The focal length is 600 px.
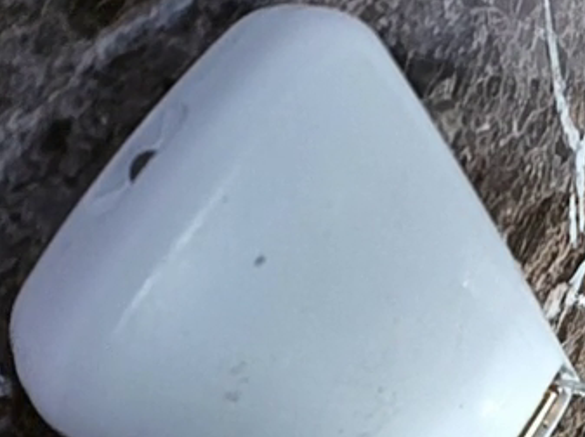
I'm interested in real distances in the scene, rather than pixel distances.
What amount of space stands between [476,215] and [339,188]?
27mm

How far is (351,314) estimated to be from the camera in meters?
0.069

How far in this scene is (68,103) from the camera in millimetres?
60

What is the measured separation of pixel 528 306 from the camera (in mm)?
100

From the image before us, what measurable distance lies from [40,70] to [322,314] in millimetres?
40

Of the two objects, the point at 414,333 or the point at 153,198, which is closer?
the point at 153,198

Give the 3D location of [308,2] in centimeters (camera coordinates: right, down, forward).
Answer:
(0.2, -2.9, 7.6)

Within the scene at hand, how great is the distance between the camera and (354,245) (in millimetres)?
66

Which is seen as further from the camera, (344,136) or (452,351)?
(452,351)

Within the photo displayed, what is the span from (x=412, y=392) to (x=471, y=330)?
0.046ft

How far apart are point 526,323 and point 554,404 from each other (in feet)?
0.183

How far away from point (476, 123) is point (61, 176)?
0.075m

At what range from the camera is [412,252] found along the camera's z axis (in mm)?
72

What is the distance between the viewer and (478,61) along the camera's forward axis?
102 millimetres

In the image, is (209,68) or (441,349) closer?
(209,68)

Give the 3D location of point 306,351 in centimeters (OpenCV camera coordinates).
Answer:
(0.1, 1.5, 6.6)

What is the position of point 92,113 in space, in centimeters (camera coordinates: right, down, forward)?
(-2.2, -1.1, 6.2)

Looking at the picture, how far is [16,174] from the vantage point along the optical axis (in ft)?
0.192

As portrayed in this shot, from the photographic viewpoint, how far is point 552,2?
11.4cm

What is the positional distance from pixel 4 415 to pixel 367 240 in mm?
48

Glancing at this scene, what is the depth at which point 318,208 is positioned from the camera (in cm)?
6.1
